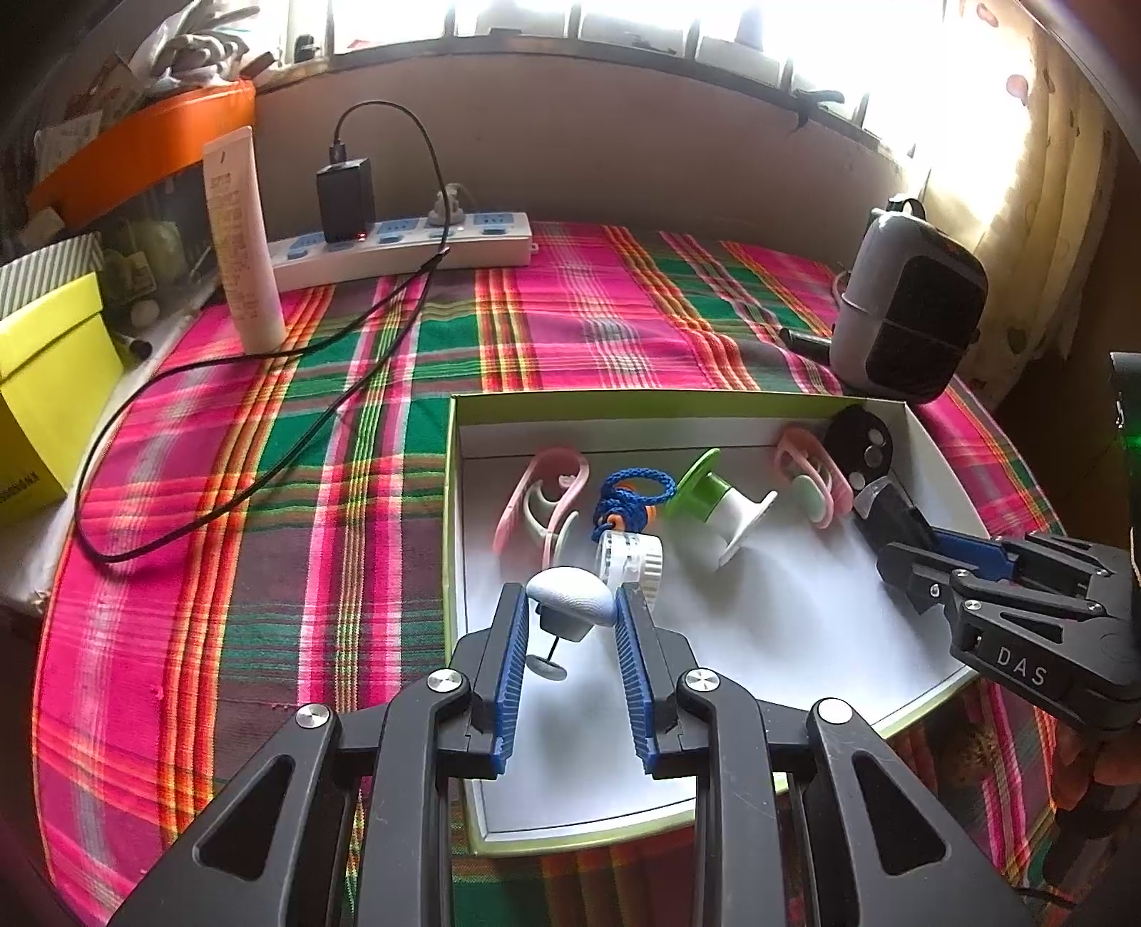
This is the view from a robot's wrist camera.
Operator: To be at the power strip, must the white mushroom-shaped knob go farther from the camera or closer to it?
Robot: farther
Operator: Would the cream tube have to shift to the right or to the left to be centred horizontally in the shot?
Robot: right
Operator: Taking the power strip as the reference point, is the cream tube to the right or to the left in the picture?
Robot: left
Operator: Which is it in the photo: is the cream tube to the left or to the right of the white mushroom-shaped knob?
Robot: left
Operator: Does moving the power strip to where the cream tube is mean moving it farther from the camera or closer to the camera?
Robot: closer
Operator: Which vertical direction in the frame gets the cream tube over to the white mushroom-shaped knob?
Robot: down
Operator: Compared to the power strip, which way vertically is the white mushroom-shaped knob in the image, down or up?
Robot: down
